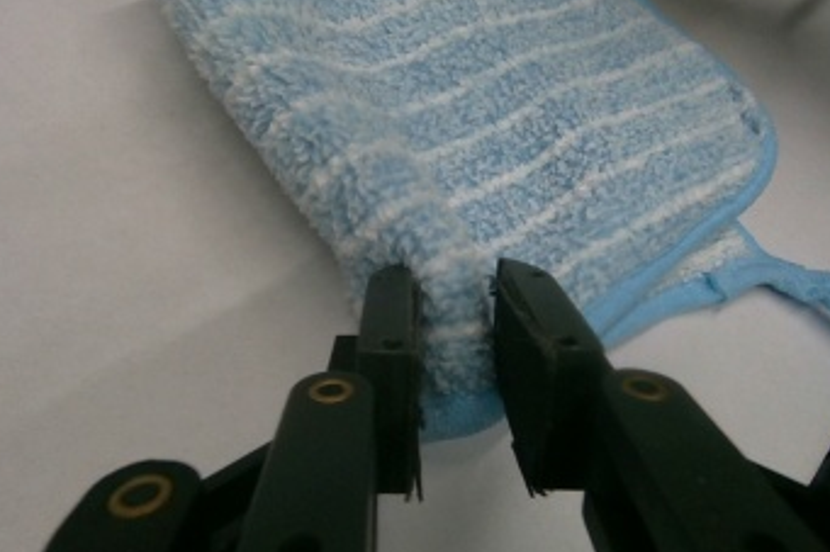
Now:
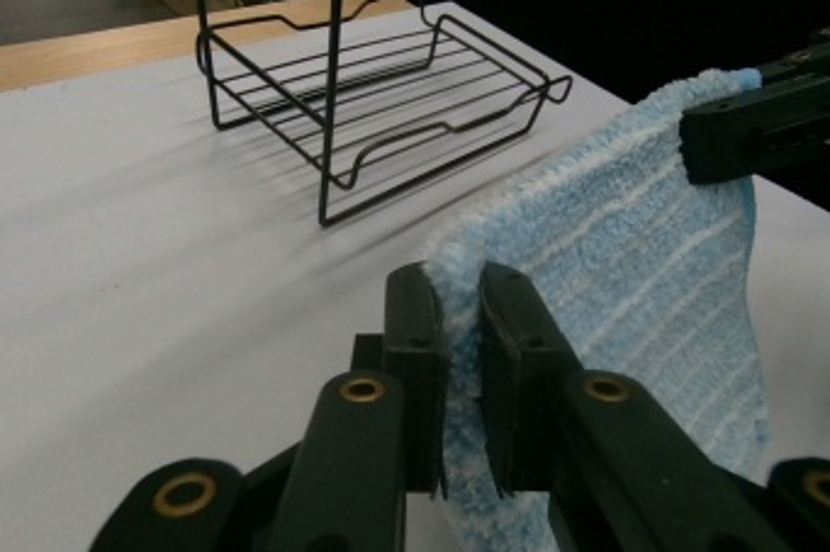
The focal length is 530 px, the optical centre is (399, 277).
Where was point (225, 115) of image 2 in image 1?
out of view
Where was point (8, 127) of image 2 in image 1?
out of view
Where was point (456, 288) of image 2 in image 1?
moved
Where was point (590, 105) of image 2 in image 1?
out of view
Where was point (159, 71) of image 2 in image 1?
out of view
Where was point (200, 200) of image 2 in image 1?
out of view
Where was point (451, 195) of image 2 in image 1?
out of view
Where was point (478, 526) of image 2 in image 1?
moved
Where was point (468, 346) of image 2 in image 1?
moved
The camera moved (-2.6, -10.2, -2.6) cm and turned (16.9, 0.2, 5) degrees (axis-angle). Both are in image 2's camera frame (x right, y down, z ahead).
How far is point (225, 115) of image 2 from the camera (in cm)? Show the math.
Match in image 1: out of view, so can't triangulate
Estimated depth ≈ 33.9 cm
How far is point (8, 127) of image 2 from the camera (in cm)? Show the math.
Match in image 1: out of view, so can't triangulate
Estimated depth ≈ 29.3 cm
